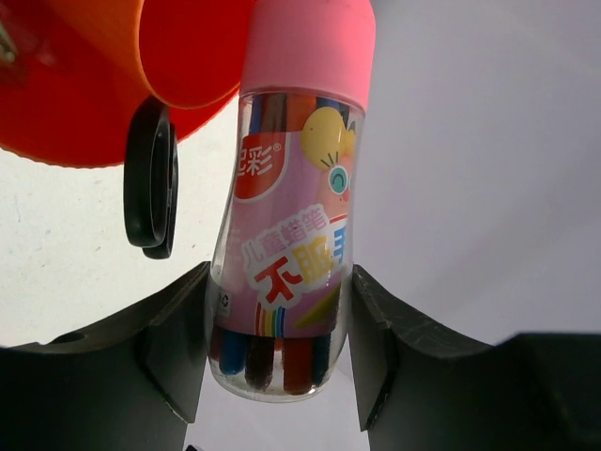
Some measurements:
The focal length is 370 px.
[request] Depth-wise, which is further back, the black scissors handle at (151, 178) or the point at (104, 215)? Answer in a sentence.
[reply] Of the pair the black scissors handle at (151, 178) and the point at (104, 215), the one farther out is the point at (104, 215).
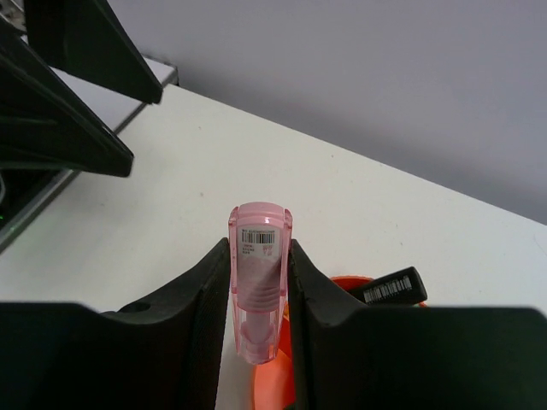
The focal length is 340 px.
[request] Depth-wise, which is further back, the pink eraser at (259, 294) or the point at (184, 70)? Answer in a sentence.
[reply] Of the pair the pink eraser at (259, 294) and the point at (184, 70), the one farther out is the point at (184, 70).
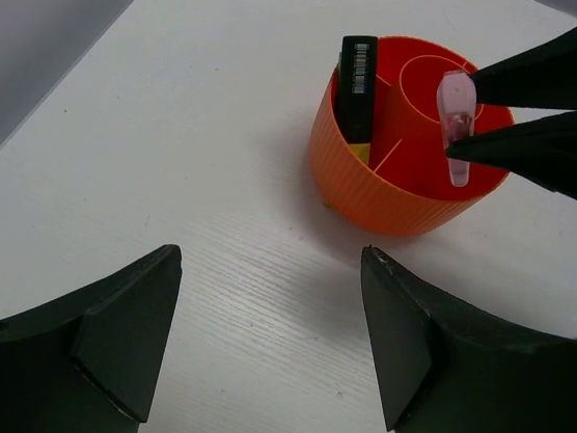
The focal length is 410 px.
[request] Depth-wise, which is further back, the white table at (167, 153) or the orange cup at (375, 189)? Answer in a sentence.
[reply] Of the pair the white table at (167, 153) and the orange cup at (375, 189), the one farther out is the white table.
